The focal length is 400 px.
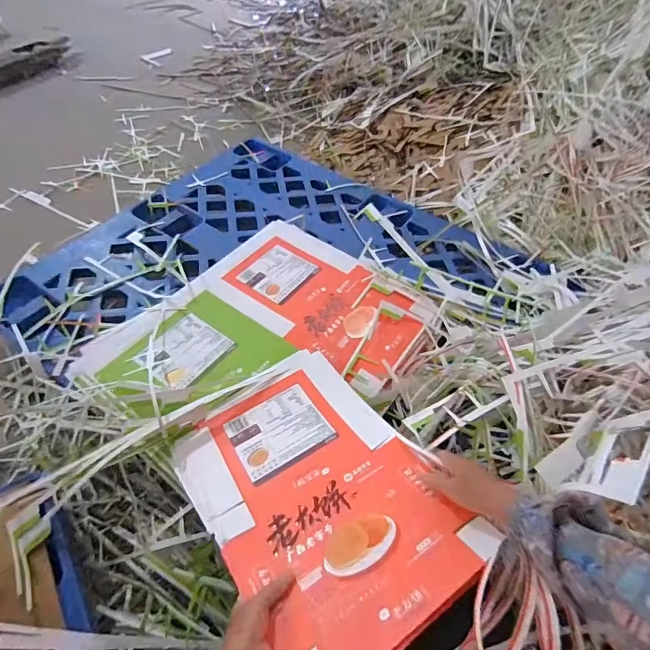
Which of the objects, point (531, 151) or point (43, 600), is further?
point (531, 151)

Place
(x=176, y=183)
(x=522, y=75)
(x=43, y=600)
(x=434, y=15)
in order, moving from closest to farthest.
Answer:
(x=43, y=600), (x=176, y=183), (x=522, y=75), (x=434, y=15)

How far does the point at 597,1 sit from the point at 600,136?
2.302ft

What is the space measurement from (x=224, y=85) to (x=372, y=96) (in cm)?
78.6

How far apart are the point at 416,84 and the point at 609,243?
1.057 meters

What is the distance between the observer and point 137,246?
1.075 metres

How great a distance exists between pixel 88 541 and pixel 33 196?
1.191 metres

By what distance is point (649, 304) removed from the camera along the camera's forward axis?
911 millimetres

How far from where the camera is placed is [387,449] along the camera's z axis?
0.643 m

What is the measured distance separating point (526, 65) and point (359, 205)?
36.37 inches

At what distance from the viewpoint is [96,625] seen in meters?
0.644

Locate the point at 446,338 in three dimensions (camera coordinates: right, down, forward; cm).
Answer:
(27.7, 3.0, 92.0)

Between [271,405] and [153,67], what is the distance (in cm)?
216.1

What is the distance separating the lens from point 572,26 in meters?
1.538

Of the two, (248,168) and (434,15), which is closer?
(248,168)

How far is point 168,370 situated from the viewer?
81.9 centimetres

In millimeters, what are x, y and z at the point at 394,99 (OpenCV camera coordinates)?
(291, -944, 1689)

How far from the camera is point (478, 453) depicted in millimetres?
677

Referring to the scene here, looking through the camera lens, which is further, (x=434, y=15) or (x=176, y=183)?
(x=434, y=15)

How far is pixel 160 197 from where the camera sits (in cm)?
120.8

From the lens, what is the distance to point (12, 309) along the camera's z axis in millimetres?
933

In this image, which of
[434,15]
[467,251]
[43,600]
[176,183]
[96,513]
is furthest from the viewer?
[434,15]

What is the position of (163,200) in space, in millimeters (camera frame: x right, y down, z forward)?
(-483, -374, 1206)
